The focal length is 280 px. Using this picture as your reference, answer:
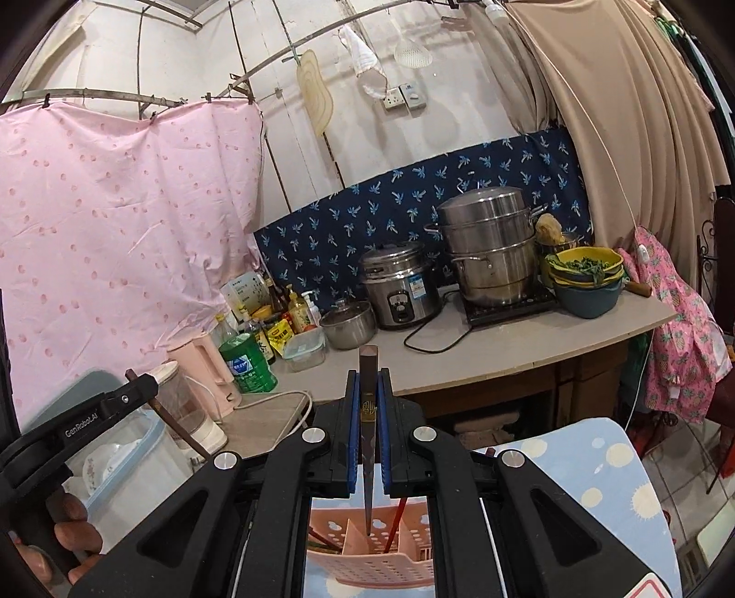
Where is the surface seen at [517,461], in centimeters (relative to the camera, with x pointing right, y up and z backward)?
(3.9, -4.0, -6.0)

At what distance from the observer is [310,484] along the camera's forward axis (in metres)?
0.062

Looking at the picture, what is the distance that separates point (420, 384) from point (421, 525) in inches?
15.34

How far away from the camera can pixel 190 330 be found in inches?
32.46

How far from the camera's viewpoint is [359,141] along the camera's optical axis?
3.559ft

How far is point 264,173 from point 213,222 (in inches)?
16.22

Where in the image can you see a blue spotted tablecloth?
(597, 468)

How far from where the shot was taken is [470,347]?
0.715 meters

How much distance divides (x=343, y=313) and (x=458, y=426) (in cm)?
63.7

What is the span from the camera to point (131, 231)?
2.017ft

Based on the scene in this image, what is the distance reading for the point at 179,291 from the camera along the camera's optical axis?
0.788 meters

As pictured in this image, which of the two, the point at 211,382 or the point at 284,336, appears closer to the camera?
the point at 211,382

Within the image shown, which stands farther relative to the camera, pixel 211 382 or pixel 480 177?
pixel 480 177

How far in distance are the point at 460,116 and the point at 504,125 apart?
0.654 ft

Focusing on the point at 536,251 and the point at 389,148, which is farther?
the point at 389,148

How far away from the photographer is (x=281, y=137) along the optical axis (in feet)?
3.699

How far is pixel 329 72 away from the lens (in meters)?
0.968

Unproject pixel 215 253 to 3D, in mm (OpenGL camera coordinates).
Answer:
(-612, 223, -1001)
